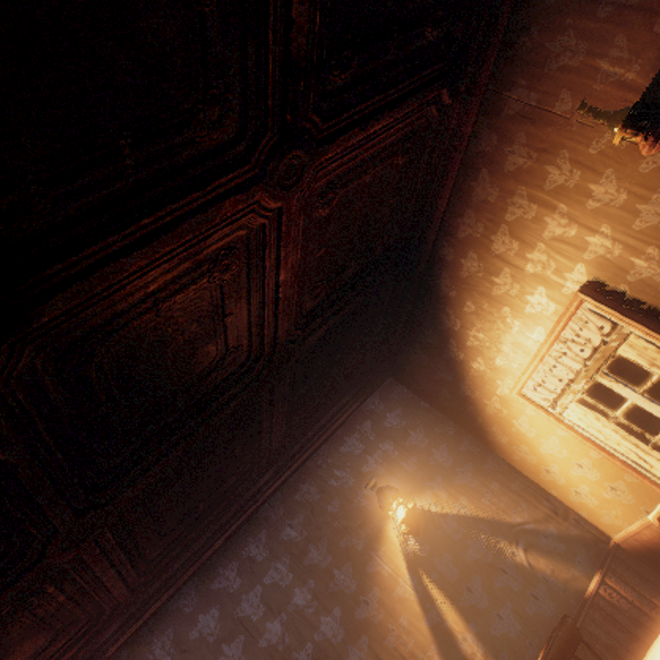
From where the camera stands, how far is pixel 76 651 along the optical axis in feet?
14.4

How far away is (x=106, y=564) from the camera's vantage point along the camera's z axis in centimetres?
387

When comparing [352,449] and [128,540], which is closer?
[128,540]

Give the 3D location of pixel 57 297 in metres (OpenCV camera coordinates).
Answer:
(-1.16, -0.14, 2.02)

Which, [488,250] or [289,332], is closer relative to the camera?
[289,332]

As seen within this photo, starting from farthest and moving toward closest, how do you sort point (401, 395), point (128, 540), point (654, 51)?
point (401, 395) > point (128, 540) > point (654, 51)

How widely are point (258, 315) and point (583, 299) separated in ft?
8.81

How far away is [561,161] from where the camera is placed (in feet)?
12.7

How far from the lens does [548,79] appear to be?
3.59m

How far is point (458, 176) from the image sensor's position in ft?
14.7

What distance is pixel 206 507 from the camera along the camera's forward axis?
4.86 metres

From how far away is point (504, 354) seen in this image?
536 cm

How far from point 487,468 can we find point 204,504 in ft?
10.9

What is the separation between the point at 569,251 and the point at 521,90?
1334 mm

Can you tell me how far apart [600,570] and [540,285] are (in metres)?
3.13

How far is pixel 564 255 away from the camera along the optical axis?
4308mm

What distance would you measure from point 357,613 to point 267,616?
862 millimetres

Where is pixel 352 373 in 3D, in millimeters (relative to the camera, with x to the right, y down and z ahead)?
(239, 496, 6182)

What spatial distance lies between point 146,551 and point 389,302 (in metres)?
3.42

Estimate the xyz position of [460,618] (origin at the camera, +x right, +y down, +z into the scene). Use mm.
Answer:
(1203, 2727, 5224)

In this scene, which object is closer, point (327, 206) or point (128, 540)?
point (327, 206)

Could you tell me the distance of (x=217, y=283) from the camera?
2.88 m

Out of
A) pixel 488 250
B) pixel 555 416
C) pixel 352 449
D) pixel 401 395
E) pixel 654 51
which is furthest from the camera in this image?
pixel 401 395
